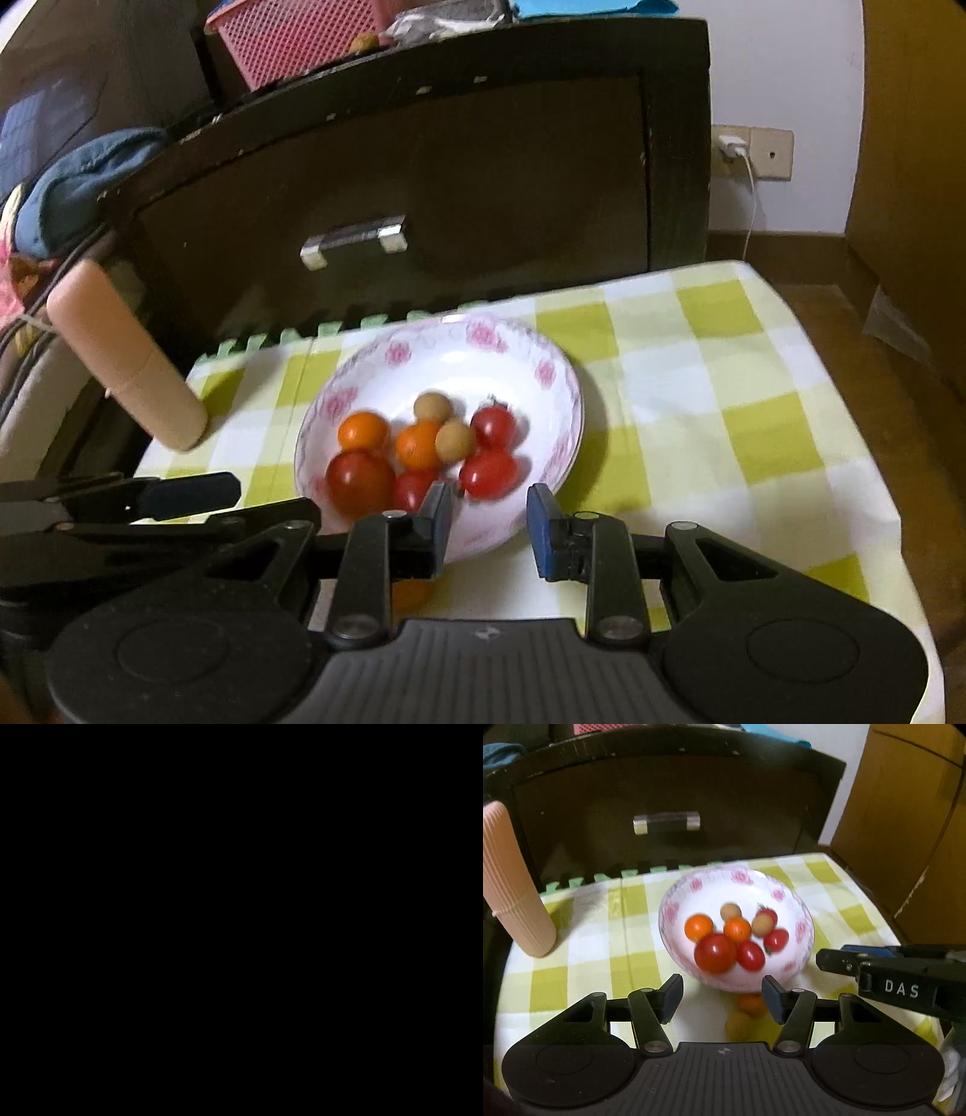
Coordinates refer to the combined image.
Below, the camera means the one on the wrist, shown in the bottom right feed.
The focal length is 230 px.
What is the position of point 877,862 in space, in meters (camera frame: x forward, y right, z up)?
(0.645, 0.551, 0.232)

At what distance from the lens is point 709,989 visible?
22.7 centimetres

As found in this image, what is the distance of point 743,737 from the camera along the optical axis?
8.00 inches

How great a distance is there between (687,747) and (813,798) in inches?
8.16

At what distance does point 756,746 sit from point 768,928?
233 millimetres

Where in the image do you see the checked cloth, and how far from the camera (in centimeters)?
(598, 935), 24.4 centimeters

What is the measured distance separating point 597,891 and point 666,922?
133mm

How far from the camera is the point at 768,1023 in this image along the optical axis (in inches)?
8.31

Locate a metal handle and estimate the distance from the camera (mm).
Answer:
[666, 822], 261 mm

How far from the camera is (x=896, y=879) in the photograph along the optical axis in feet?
1.898

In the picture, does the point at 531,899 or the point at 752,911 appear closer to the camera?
the point at 531,899

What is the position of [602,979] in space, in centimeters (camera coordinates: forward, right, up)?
(21.2, -12.9, -5.5)

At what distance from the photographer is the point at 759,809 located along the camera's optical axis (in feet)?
0.974

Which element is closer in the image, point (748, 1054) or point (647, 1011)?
point (748, 1054)

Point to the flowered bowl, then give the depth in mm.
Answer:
[801, 932], 259 mm

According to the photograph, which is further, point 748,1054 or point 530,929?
point 530,929

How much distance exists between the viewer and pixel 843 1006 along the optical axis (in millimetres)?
78

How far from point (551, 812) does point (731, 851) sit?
28.1 cm

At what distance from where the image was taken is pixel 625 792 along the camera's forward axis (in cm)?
22.5

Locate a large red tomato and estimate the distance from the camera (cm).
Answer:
[714, 953], 20.7 cm

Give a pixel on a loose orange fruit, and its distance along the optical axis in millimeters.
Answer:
[751, 1002], 202 millimeters

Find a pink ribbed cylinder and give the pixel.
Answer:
(516, 893)

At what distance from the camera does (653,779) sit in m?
0.225
